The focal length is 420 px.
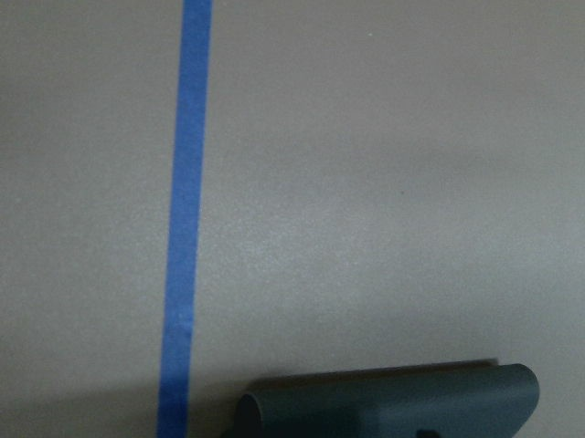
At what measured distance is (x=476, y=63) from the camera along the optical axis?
0.755ft

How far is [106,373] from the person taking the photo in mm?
135

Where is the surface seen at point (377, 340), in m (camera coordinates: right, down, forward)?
(0.039, 0.057, 0.195)

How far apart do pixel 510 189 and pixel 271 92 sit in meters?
0.162

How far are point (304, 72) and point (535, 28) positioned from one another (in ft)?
0.581

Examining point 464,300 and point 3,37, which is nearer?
point 3,37

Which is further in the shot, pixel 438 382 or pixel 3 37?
pixel 438 382

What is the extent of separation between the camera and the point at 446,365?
22.0 centimetres

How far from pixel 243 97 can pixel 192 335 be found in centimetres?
9.0

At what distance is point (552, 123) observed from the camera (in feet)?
0.885

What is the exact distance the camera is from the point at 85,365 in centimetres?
13.2

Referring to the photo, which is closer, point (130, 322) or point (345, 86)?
point (130, 322)

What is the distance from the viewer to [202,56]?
0.493 ft

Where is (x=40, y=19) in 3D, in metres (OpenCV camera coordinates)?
(-0.075, -0.059, 0.125)

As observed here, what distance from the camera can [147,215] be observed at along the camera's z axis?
141 millimetres

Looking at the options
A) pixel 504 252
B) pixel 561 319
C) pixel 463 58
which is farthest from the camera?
pixel 561 319

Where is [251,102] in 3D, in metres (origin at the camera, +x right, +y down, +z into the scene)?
(-0.016, -0.044, 0.161)

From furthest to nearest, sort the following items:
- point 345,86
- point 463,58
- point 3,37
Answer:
point 463,58 > point 345,86 > point 3,37

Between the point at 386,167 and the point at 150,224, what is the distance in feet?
0.360

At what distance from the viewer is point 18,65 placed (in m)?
0.122

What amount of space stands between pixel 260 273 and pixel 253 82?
7.3cm

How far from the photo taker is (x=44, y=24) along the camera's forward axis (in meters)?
0.125

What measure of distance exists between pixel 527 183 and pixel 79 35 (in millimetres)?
247
